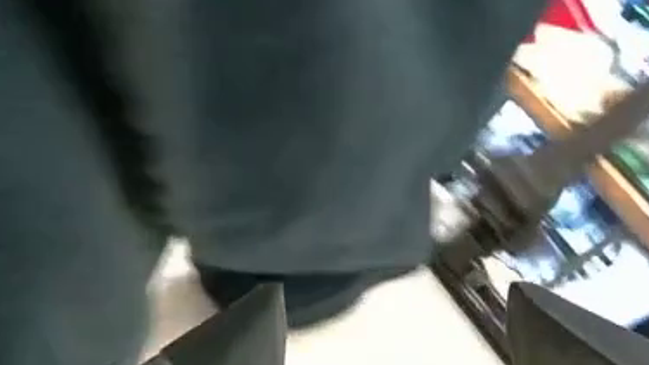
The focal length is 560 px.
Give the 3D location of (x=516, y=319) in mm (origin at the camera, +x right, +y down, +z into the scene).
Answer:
(34, 24, 97)

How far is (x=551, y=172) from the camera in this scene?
1.835 feet

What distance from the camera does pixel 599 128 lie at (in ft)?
1.764

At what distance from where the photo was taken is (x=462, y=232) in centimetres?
61.6

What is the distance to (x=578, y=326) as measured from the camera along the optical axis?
81mm

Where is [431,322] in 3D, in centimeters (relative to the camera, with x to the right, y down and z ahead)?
(12.1, 15.7, 61.6)

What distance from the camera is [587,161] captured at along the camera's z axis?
21.37 inches

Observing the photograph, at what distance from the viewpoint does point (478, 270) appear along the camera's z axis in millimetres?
611

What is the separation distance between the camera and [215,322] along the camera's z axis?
8.6 centimetres

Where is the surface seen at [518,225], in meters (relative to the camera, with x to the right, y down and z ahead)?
(0.202, 0.045, 0.574)

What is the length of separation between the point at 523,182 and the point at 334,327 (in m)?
0.246

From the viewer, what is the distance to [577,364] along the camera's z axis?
3.00 inches

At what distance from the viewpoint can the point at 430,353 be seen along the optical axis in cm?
57.3
